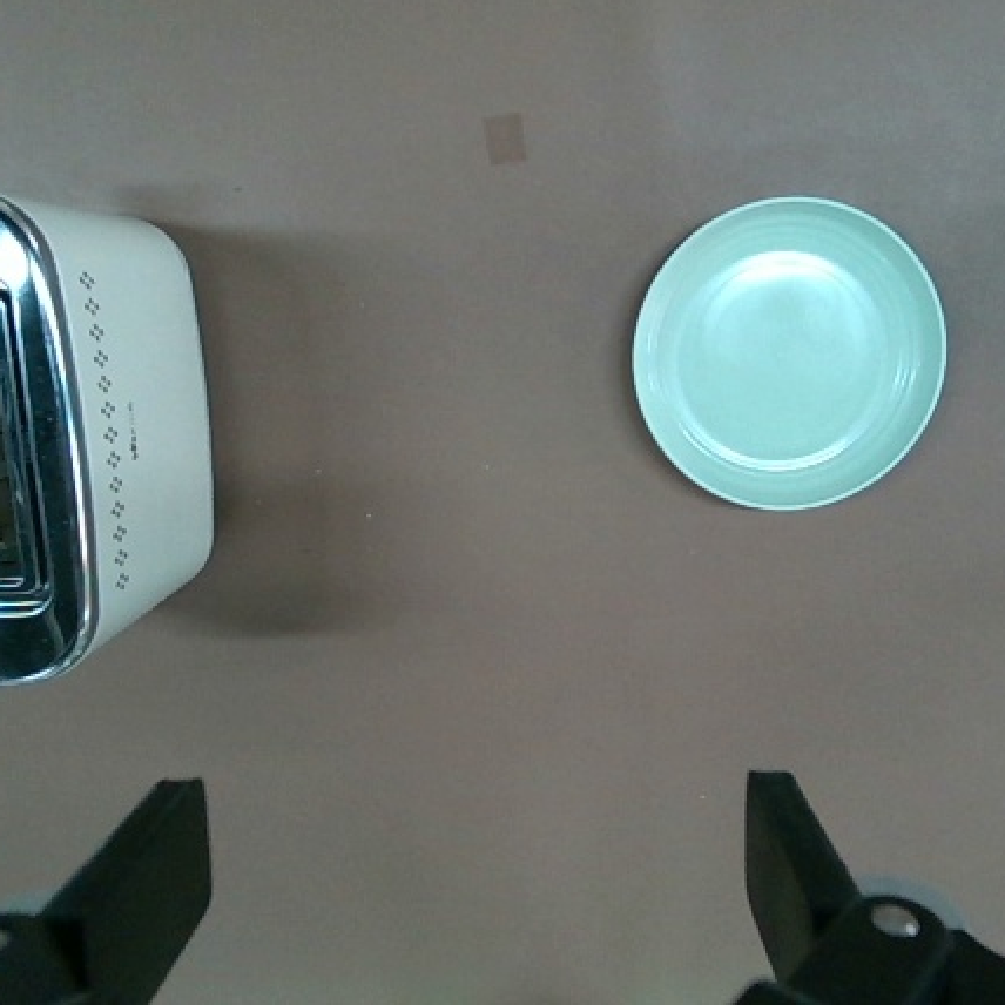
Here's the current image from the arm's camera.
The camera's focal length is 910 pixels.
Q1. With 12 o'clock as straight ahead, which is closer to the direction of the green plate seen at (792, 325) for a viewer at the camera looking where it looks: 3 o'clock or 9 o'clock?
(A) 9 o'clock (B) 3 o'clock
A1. B

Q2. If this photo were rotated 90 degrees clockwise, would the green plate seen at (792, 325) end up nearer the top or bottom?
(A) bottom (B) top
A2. A

